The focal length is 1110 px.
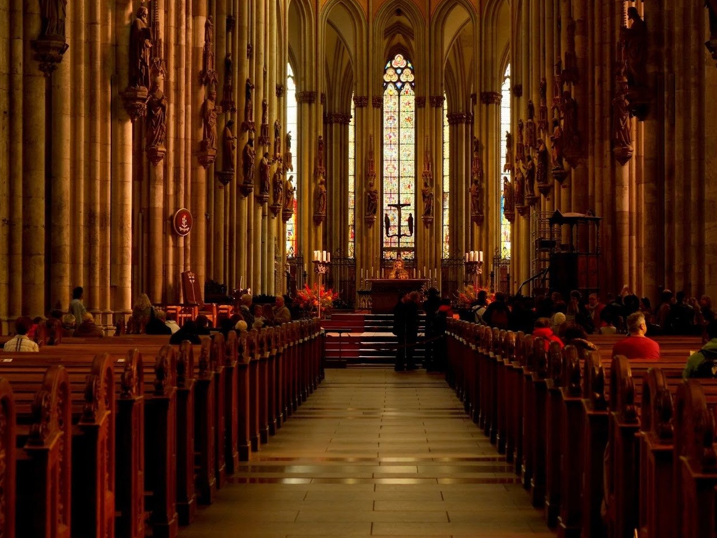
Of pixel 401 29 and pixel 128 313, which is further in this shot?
pixel 401 29

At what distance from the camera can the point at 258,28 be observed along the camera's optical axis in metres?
35.1

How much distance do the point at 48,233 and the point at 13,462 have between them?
41.8 feet

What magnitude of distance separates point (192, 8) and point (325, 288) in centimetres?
1931

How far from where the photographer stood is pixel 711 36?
14.2 metres

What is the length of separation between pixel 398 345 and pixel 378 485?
14225 millimetres

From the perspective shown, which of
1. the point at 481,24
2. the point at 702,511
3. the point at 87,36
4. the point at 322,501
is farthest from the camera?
the point at 481,24

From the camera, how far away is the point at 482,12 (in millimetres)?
45694

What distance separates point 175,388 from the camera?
23.9 feet

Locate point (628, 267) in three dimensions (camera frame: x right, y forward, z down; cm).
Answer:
(574, 2346, -4)

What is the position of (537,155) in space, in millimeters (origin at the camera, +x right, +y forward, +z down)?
(5054, 31119, -3198)

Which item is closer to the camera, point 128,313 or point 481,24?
point 128,313

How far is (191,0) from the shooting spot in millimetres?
25927

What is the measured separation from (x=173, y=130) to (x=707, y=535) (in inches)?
837

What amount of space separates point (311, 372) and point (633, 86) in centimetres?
720

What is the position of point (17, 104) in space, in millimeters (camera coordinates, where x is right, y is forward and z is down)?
(-4625, 15026, -2232)

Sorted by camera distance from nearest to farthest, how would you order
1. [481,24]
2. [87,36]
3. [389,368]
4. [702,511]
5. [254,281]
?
[702,511], [87,36], [389,368], [254,281], [481,24]

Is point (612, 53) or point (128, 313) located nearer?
point (128, 313)

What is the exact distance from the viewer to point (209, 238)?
92.1 feet

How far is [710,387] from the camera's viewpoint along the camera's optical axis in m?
6.06

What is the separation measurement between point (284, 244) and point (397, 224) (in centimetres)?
803

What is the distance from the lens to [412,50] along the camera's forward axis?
48.6 metres

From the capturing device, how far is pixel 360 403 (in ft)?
53.2
